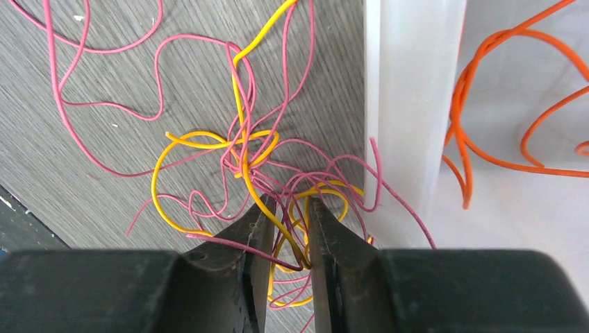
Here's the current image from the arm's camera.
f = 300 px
Which is at a greater distance from the camera, pixel (x=242, y=246) or pixel (x=98, y=43)? pixel (x=98, y=43)
Which is closer to where the photo was taken from, pixel (x=450, y=39) or pixel (x=371, y=225)? pixel (x=450, y=39)
Estimate depth: pixel (x=235, y=66). Report lengths in mm. Leave out the unit. 127
what depth is pixel (x=483, y=111) at
Report lengths in mm. Leave out the unit. 121
Say the depth of pixel (x=98, y=262). Report lengths in mm. Leave out the unit. 33
how far is it pixel (x=450, y=39) to pixel (x=242, y=246)
Report lengths in mm. Leave out the unit. 74
